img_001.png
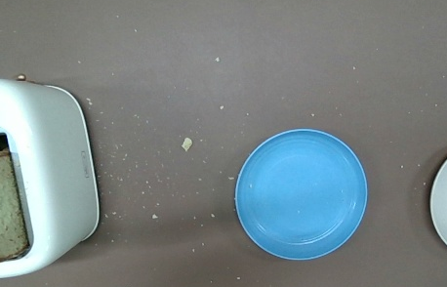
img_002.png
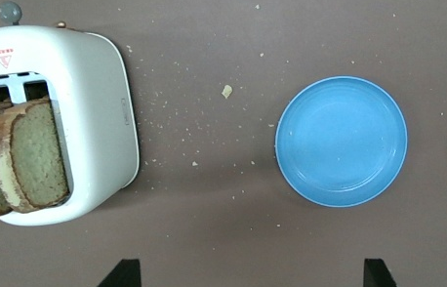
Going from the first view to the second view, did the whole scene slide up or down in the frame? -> up
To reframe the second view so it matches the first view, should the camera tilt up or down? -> up
